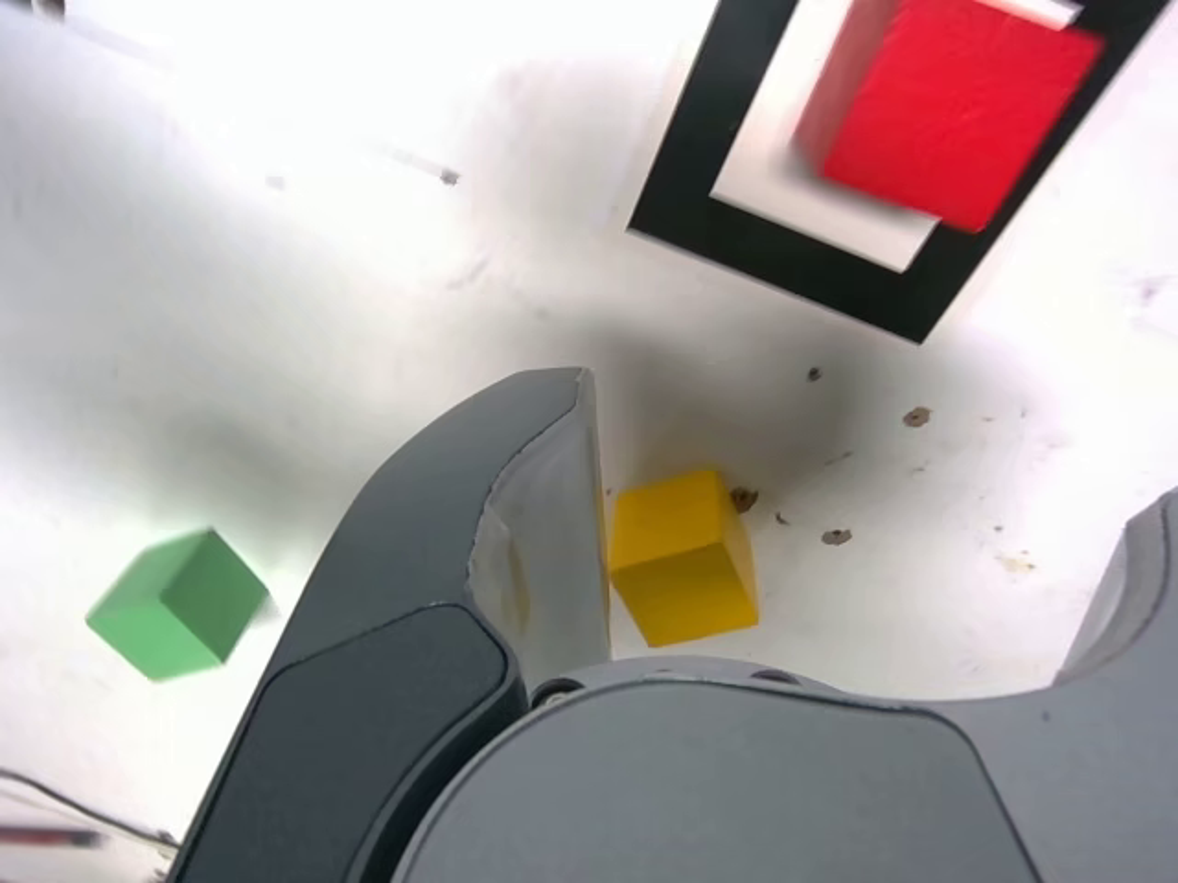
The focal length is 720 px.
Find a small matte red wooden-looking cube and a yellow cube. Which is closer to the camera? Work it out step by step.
Small matte red wooden-looking cube: at (939, 96), depth ≈ 14.6 cm
Yellow cube: at (681, 552), depth ≈ 22.5 cm
Depths: 14.6 < 22.5
Closer to the camera: small matte red wooden-looking cube
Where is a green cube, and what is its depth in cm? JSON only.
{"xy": [177, 611], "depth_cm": 26.7}
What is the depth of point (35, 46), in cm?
19.5
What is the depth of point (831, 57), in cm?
17.6
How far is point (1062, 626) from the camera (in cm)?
28.1
